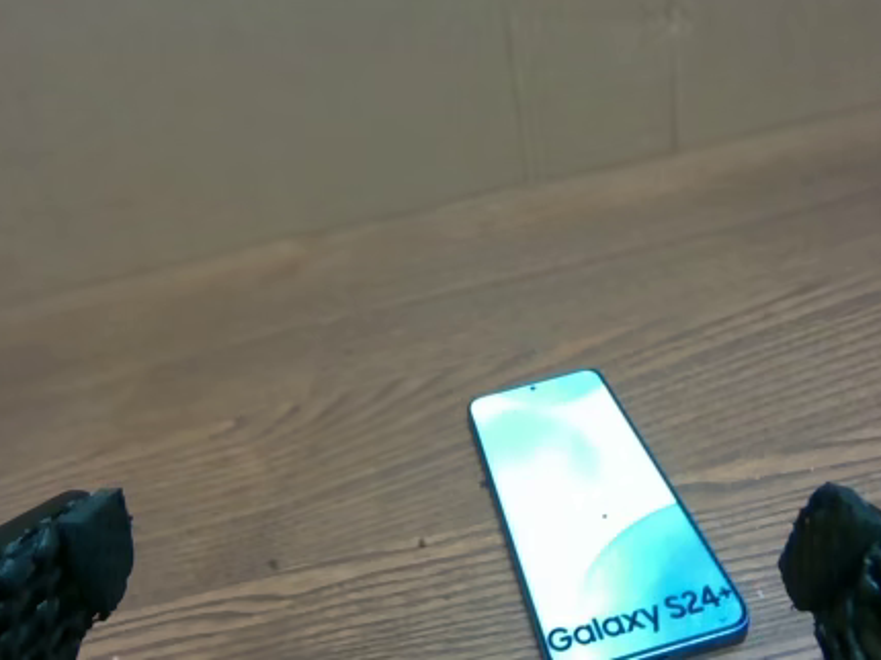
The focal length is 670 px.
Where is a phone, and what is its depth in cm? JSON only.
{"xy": [630, 591], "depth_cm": 25.0}
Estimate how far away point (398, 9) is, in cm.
55.1
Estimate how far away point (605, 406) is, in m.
0.338
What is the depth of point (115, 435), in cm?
41.0
